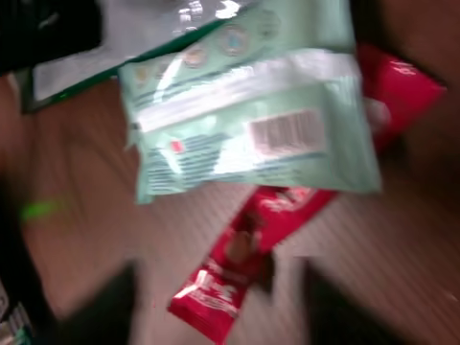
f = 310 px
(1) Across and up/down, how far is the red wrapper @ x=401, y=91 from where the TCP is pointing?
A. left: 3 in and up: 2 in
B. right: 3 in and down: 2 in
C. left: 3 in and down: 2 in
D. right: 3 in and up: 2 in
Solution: D.
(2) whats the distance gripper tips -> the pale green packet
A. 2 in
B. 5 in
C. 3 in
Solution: C.
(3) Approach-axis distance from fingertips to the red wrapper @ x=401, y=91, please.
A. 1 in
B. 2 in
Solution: B.
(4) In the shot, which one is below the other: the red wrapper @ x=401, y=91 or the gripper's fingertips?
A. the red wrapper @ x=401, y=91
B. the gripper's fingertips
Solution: B.
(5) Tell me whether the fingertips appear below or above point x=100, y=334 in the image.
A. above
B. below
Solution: A.
